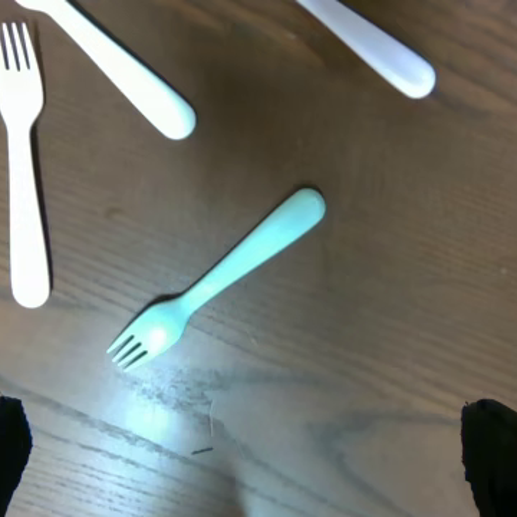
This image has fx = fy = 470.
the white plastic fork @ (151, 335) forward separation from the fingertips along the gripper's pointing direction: 15.6cm
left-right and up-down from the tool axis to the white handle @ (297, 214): Right by 3.5cm / down by 2.6cm
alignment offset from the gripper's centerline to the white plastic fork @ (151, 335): Left by 5.1cm / down by 8.9cm
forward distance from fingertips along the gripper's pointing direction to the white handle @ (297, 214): 19.1cm
